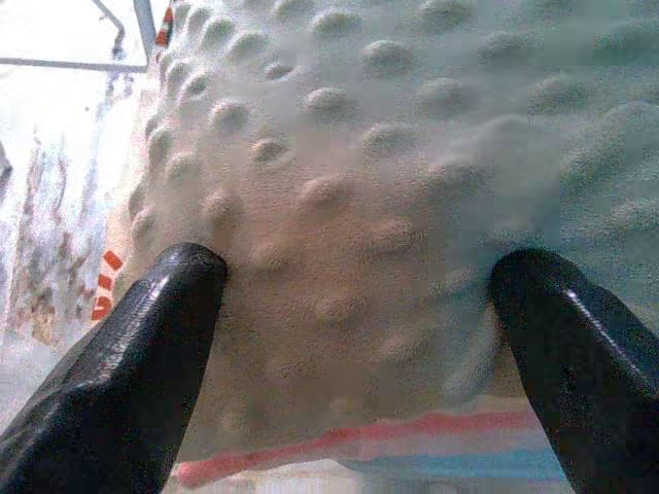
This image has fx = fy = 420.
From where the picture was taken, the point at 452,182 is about 9cm away.
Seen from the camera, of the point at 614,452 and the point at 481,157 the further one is the point at 481,157.
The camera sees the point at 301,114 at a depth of 10cm.
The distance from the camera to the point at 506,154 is 9cm.
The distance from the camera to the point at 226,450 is 11cm.
